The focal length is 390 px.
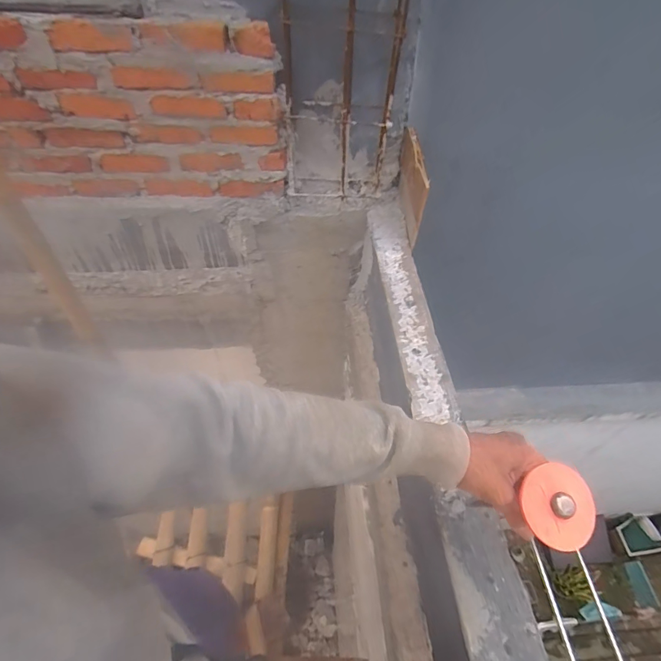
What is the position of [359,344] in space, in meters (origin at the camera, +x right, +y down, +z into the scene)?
(0.076, 0.039, 1.047)

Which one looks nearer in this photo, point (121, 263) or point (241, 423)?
point (241, 423)

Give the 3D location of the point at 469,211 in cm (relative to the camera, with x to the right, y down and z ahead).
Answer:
(50.7, -43.2, 142.3)

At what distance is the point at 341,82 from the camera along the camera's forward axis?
864 mm

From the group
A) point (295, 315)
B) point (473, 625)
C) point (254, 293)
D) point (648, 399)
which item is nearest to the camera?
point (473, 625)

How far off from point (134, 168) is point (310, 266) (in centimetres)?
49.4

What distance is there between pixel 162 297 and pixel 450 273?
43.41 inches

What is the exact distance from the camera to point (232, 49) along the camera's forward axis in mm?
703

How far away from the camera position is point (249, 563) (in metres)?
1.22

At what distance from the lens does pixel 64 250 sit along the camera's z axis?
3.127ft

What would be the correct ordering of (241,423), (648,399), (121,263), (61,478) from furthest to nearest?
(648,399)
(121,263)
(241,423)
(61,478)

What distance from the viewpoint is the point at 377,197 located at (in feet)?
3.31

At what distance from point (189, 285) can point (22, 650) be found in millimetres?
972

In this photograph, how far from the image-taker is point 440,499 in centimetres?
53.1

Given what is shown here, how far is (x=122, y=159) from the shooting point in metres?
0.83

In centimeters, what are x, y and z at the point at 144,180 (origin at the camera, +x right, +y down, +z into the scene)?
(-41.2, -33.3, 86.8)

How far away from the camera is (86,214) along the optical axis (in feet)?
2.94

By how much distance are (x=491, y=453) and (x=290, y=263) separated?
824 mm

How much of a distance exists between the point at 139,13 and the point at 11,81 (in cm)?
25.2

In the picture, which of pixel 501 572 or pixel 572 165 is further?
pixel 572 165

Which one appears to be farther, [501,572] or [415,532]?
[415,532]

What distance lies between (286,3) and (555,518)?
84.3cm

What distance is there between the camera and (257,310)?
1.25m
